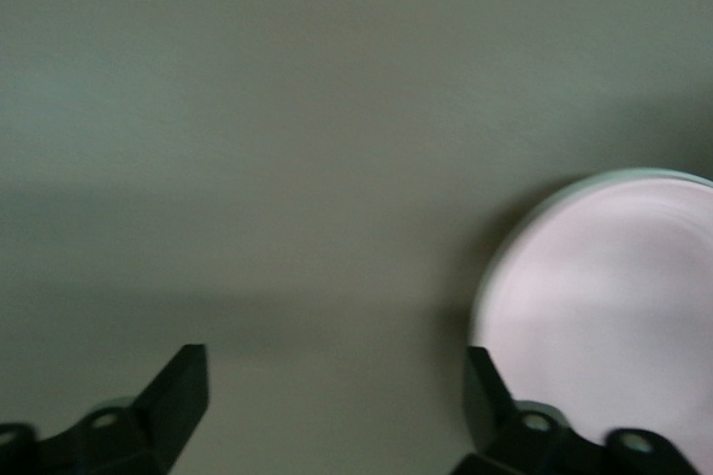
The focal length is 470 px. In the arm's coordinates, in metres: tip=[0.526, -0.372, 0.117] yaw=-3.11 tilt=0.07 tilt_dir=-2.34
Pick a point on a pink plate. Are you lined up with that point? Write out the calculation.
Pink plate: pixel (610, 315)
Going straight down, the gripper lands at: (337, 295)
Error right in the picture: about 0.162 m
Error up in the picture: about -0.014 m
Picture right, in the arm's axes = (cos(yaw), sin(yaw)) = (cos(-3.11), sin(-3.11)) = (-1.000, -0.032)
Picture up, in the arm's axes = (-sin(yaw), cos(yaw)) = (0.032, -1.000)
Move = error right * picture right + error up * picture up = 0.162 * (-1.000, -0.032) + (-0.014) * (0.032, -1.000) = (-0.162, 0.009) m
Target = tip + move = (0.526, -0.372) + (-0.162, 0.009) = (0.364, -0.363) m
Length of the move = sqrt((-0.162)^2 + 0.009^2) = 0.162 m
Lined up (within 0.02 m)? 0.162 >= 0.02, so no
